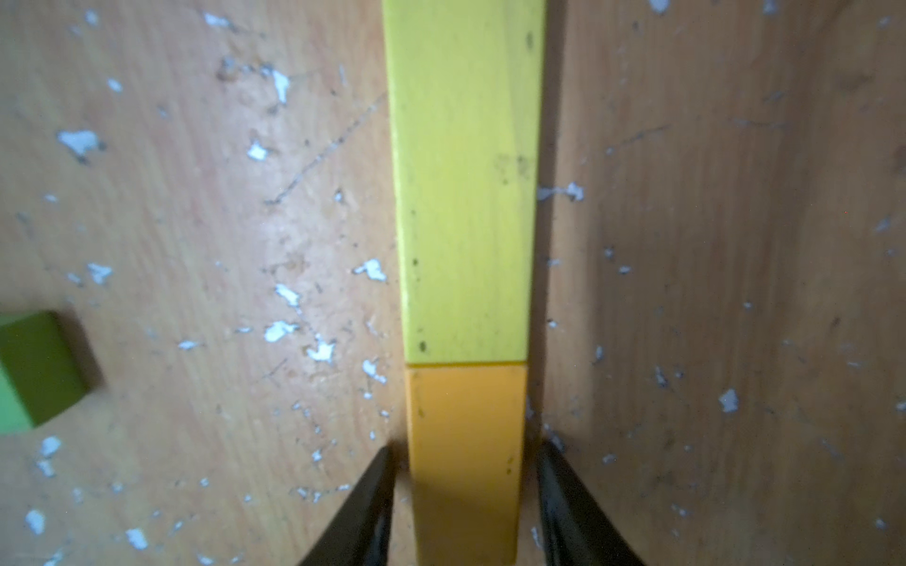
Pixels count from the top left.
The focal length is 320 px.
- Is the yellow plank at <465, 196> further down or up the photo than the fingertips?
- In the photo, the yellow plank at <465, 196> appears further up.
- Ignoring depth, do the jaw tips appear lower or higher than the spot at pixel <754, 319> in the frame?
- In the frame, the jaw tips appear lower than the spot at pixel <754, 319>.
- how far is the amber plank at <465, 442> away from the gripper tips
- 0.8 in from the fingertips.
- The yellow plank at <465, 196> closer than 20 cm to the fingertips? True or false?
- true
